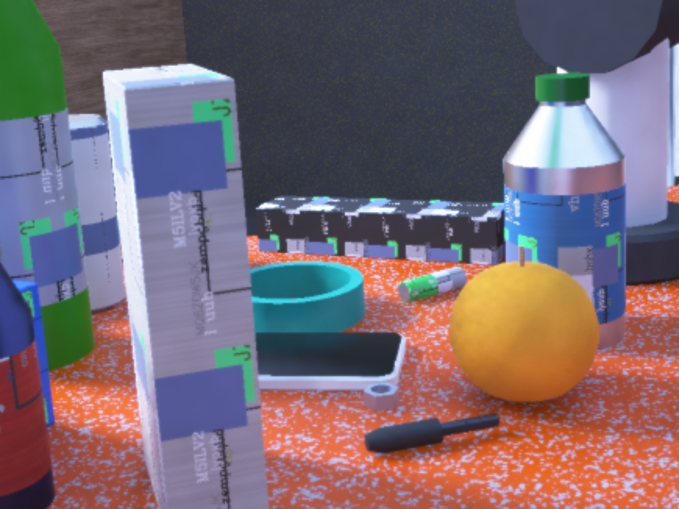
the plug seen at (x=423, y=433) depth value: 0.464 m
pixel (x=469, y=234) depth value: 0.746 m
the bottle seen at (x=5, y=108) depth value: 0.545 m
